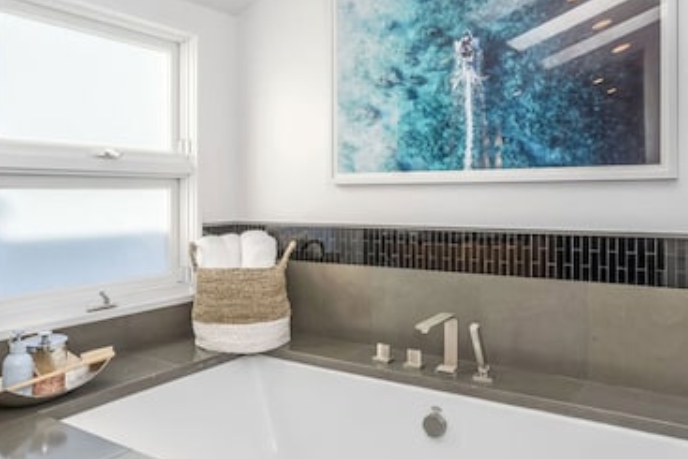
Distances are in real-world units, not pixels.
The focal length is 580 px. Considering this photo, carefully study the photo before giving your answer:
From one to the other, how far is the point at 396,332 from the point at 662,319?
3.13ft

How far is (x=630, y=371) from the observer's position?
190 cm

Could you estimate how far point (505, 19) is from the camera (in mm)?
2021

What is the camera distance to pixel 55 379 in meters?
1.83

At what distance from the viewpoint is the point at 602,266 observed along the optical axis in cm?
190

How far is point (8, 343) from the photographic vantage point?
2.00m

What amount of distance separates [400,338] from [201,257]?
865 millimetres

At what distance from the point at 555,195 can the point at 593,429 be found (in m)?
0.75

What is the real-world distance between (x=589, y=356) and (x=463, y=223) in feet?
2.01

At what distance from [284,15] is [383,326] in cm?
147

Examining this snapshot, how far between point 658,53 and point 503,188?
2.17ft

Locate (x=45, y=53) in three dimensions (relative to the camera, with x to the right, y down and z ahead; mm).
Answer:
(-1129, -670, 2112)

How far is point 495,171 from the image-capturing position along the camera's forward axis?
2.09 m

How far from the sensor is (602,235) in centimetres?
189

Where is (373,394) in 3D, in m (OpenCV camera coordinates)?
(0.11, 0.58, 2.12)

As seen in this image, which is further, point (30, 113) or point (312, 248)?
point (312, 248)

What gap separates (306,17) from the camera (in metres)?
2.53

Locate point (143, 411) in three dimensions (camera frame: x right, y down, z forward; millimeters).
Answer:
(-677, 605, 2003)

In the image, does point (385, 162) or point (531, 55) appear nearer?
point (531, 55)

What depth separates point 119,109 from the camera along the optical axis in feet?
7.85
